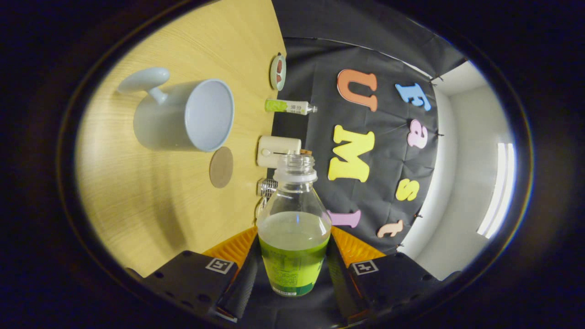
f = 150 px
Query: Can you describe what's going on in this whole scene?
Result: A wide, round fisheye view shows a gripper with orange and black fingers at a clear bottle partly filled with green liquid. A light wooden surface with a mug and a few small items is on the left, and a black backdrop with colourful letters is on the right. Beyond the backdrop there is a pale wall or ceiling with a bright light.
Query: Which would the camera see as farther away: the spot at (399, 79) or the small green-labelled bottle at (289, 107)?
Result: Between the spot at (399, 79) and the small green-labelled bottle at (289, 107), the one lying at greater depth is the spot at (399, 79).
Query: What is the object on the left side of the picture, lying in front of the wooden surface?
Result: A light grey-blue mug
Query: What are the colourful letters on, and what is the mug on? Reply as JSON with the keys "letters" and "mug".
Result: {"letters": "on the black backdrop", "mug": "on the light wooden surface"}
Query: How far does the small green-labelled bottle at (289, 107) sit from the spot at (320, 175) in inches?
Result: Between the spot at (320, 175) and the small green-labelled bottle at (289, 107), the distance is 17.5 inches.
